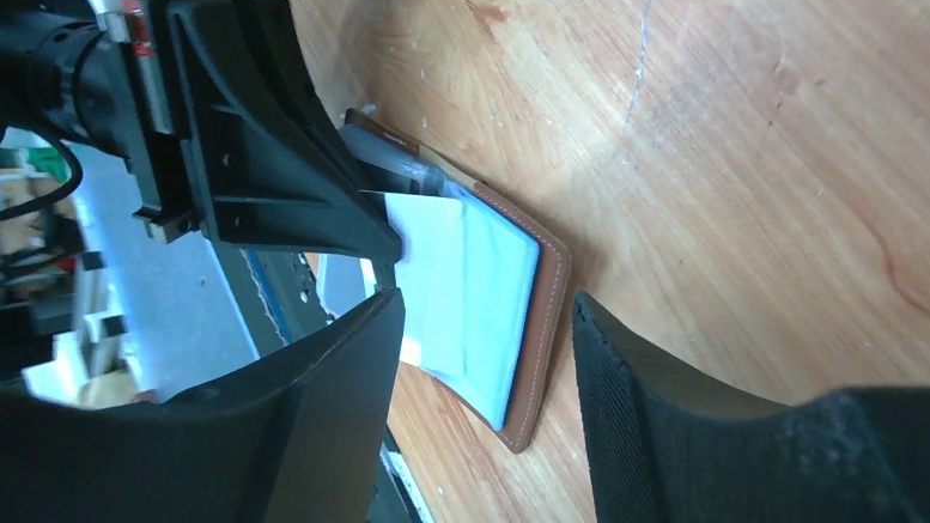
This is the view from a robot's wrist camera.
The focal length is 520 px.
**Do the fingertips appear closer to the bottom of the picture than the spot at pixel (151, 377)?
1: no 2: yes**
1

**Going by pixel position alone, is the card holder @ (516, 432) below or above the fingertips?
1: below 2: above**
1

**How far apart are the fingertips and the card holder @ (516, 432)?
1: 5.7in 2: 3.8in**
2

